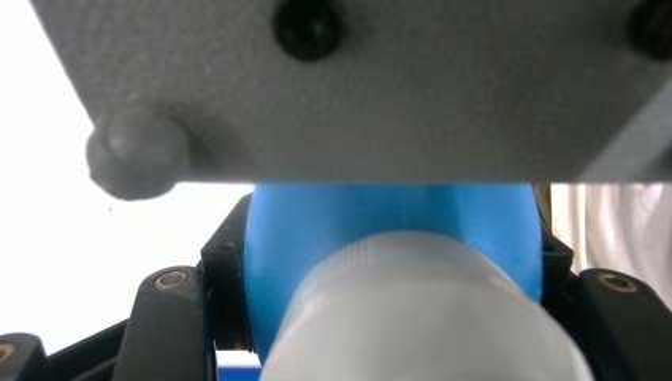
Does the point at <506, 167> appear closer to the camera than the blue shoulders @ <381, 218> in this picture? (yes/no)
Yes
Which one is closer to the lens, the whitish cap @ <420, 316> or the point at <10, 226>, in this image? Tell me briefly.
the whitish cap @ <420, 316>
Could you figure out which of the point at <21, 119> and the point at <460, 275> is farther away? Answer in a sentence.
It's the point at <21, 119>.
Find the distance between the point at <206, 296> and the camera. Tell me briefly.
7.9 cm or so.
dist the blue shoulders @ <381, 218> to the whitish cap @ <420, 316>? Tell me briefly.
~2.4 cm
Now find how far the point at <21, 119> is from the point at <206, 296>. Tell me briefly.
approx 31.7 cm
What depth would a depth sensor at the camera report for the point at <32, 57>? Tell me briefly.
Maybe 27.5 cm.
